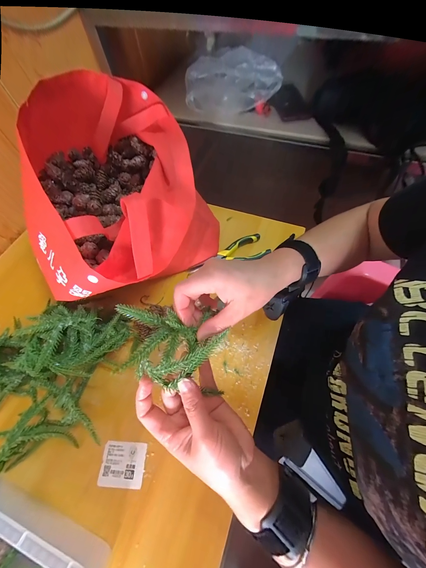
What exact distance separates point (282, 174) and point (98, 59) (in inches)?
22.59

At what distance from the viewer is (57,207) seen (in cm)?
37.3

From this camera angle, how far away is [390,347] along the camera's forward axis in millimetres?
195

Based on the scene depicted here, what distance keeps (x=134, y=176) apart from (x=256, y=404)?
1.482 ft

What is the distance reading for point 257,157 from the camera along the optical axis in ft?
2.080

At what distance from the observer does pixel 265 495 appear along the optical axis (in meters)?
0.193

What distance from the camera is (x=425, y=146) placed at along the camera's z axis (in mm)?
471

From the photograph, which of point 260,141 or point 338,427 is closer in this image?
point 338,427

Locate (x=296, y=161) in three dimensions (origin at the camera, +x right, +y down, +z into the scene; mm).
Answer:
(239, -348, 630)

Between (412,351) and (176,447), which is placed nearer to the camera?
(412,351)

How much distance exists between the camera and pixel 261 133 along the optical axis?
55.8 cm

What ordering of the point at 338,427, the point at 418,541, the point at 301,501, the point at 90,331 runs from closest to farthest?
1. the point at 418,541
2. the point at 301,501
3. the point at 338,427
4. the point at 90,331

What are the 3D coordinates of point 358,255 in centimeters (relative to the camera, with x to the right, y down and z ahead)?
(20.6, -4.1, 31.4)

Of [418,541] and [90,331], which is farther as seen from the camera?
[90,331]

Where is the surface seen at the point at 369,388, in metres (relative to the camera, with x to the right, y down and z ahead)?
(0.140, 0.094, 0.198)

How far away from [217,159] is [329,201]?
36.3cm

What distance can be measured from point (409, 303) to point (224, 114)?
24.37 inches

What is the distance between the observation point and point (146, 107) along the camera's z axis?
42.6 cm

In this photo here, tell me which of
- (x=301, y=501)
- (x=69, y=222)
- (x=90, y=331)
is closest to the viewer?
(x=301, y=501)

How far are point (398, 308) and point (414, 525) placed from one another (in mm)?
149

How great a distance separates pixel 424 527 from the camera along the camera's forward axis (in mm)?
136

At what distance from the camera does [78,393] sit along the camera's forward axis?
13.18 inches

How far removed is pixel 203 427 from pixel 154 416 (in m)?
0.054
